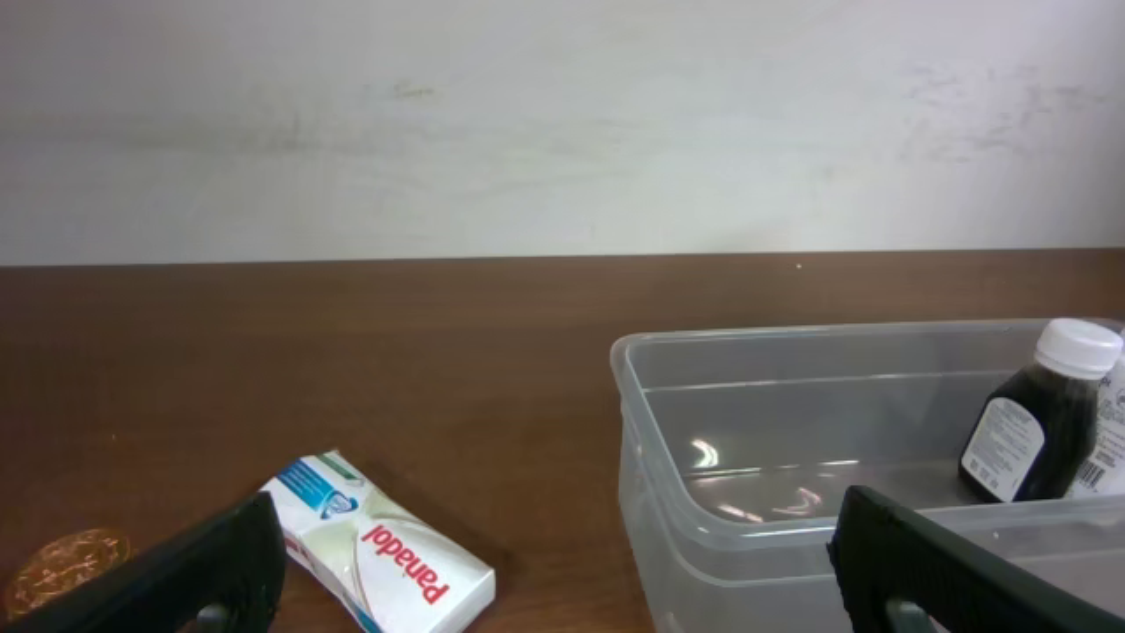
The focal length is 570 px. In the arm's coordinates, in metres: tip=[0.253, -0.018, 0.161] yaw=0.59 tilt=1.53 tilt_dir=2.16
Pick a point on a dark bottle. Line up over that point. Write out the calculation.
Dark bottle: at (1029, 447)
Where the gripper would land: below the picture
Offset right in the picture ~ 0.254 m
Offset up in the picture ~ 0.165 m
Picture right, in the arm's axes = (cos(yaw), sin(yaw)) = (cos(0.59), sin(0.59)) = (0.831, 0.556)
Picture up, in the arm's axes = (-sin(yaw), cos(yaw)) = (-0.556, 0.831)
Move = offset right * picture right + offset up * picture up = 0.254 * (0.831, 0.556) + 0.165 * (-0.556, 0.831) = (0.119, 0.278) m
Target = tip + move = (0.253, -0.018) + (0.119, 0.278) = (0.372, 0.260) m
Length of the move = sqrt(0.119**2 + 0.278**2) = 0.302 m
Lined up to begin with (within 0.02 m)? 0.302 >= 0.02, so no
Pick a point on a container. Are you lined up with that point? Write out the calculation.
Container: at (783, 414)
Where the gripper would land: below the picture
Offset right in the picture ~ 0.132 m
Offset up in the picture ~ 0.193 m
Picture right, in the arm's axes = (cos(yaw), sin(yaw)) = (cos(0.59), sin(0.59)) = (0.831, 0.556)
Picture up, in the arm's axes = (-sin(yaw), cos(yaw)) = (-0.556, 0.831)
Move = offset right * picture right + offset up * picture up = 0.132 * (0.831, 0.556) + 0.193 * (-0.556, 0.831) = (0.002, 0.234) m
Target = tip + move = (0.253, -0.018) + (0.002, 0.234) = (0.255, 0.216) m
Length of the move = sqrt(0.002**2 + 0.234**2) = 0.234 m
Lined up (within 0.02 m)? 0.234 >= 0.02, so no
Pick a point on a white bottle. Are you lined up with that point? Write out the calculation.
White bottle: at (1092, 477)
Where the gripper would land: below the picture
Offset right in the picture ~ 0.288 m
Offset up in the picture ~ 0.156 m
Picture right, in the arm's axes = (cos(yaw), sin(yaw)) = (cos(0.59), sin(0.59)) = (0.831, 0.556)
Picture up, in the arm's axes = (-sin(yaw), cos(yaw)) = (-0.556, 0.831)
Move = offset right * picture right + offset up * picture up = 0.288 * (0.831, 0.556) + 0.156 * (-0.556, 0.831) = (0.153, 0.290) m
Target = tip + move = (0.253, -0.018) + (0.153, 0.290) = (0.406, 0.272) m
Length of the move = sqrt(0.153**2 + 0.290**2) = 0.328 m
Lined up (within 0.02 m)? 0.328 >= 0.02, so no
